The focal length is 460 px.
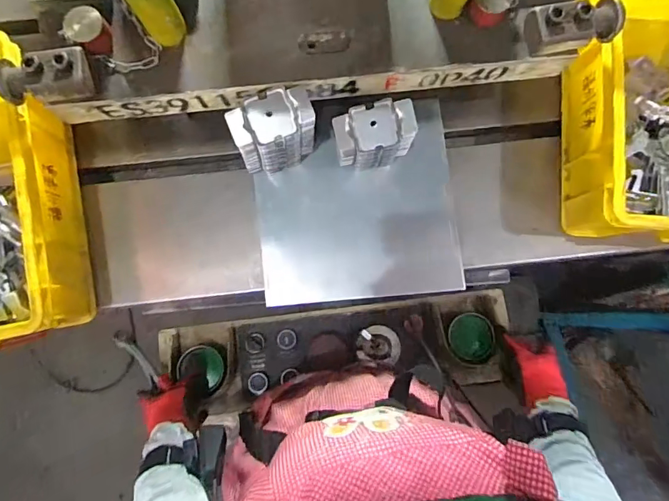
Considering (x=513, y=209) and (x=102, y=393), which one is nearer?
(x=513, y=209)

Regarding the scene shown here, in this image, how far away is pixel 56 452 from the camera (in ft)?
5.476

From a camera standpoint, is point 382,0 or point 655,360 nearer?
point 382,0

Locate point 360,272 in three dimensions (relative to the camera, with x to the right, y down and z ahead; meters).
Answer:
(0.036, 0.030, 0.639)

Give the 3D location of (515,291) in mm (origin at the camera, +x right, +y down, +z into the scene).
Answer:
(628, 142, 1591)

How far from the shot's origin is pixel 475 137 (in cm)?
67.9

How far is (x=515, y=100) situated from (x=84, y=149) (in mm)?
597

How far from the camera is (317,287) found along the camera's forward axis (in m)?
0.628

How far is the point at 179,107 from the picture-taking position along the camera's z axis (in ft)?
1.737

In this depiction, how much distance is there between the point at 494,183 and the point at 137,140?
1.640ft

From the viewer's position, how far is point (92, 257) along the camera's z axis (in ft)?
2.003

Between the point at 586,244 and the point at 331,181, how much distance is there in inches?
14.18

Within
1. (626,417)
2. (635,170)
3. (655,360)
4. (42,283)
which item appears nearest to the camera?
(42,283)

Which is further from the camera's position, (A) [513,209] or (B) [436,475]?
(A) [513,209]

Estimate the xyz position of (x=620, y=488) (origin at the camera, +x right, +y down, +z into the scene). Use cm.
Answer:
(79.6, 66.4, 127.6)

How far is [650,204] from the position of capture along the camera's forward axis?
537mm

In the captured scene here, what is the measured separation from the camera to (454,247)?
62.3 centimetres

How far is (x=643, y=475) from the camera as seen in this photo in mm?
1247

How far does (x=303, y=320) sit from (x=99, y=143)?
1.274 ft

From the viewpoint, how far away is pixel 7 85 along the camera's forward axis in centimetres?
47.2

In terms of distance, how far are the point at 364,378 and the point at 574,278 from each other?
1294 mm

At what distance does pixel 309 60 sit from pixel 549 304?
4.720 ft

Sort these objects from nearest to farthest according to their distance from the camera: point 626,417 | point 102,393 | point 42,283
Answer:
point 42,283, point 626,417, point 102,393
